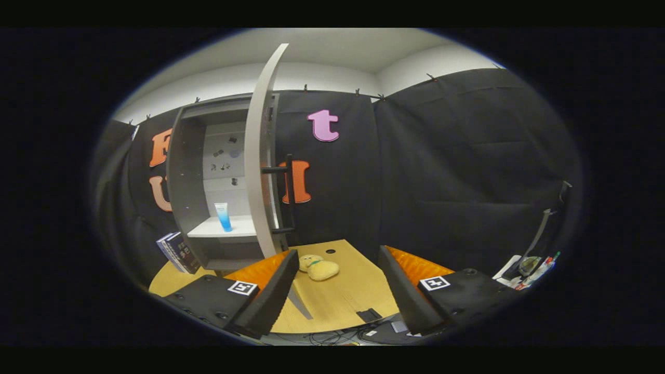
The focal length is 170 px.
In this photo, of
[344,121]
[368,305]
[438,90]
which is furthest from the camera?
[344,121]

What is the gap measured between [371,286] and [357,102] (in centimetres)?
134.8

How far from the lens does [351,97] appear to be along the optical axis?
3.687 feet

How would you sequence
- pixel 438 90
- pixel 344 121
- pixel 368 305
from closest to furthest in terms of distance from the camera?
pixel 368 305
pixel 438 90
pixel 344 121

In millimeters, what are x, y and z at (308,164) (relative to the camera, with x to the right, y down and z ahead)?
(-173, -215, 1066)

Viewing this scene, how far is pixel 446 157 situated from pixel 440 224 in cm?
46.1

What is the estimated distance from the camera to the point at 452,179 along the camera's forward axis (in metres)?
0.81

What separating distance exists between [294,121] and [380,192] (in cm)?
82.9

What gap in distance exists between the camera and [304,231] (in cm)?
111.1

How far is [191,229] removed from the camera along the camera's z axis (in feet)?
1.66

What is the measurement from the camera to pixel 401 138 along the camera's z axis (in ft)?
3.46

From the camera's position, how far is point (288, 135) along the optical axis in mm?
1022

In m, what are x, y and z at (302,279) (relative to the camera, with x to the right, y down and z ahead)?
(-0.156, 0.461, 0.697)

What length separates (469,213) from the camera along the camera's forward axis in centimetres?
73.1

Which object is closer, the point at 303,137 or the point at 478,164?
the point at 478,164

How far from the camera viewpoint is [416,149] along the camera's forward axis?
0.99 metres

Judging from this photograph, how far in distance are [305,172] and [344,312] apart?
2.987 ft

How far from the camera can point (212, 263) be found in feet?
1.91

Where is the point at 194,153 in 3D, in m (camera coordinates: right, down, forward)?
(-0.648, -0.211, 0.556)

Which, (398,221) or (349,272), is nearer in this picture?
(349,272)

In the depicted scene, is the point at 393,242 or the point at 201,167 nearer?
the point at 201,167

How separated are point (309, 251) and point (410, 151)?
98.5 centimetres

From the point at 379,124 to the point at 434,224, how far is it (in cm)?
91.2
